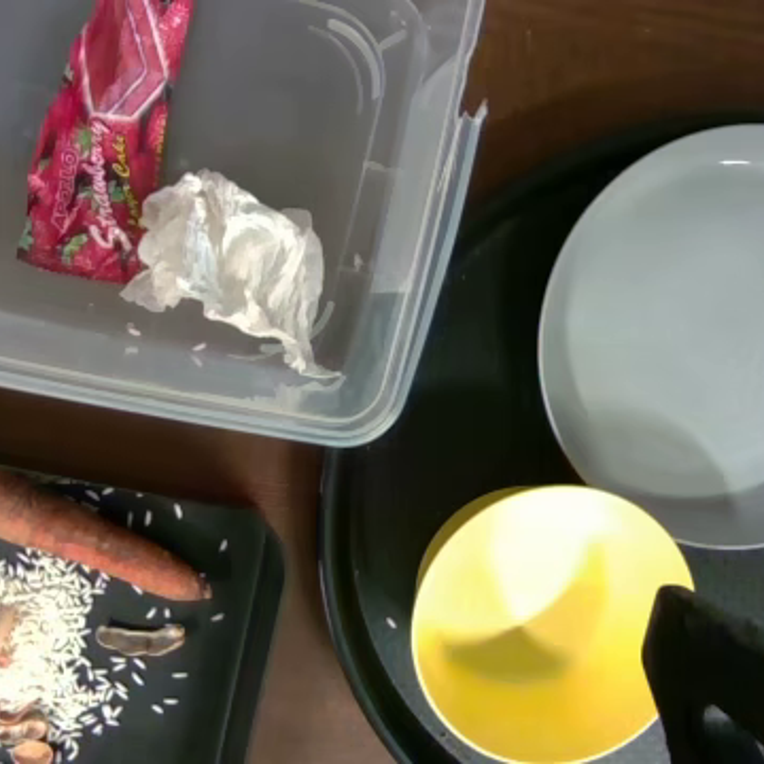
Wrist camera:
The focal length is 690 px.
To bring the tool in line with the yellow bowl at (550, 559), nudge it right.
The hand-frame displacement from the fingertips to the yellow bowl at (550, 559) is 11.0 cm to the right, 14.5 cm down and 18.4 cm forward.
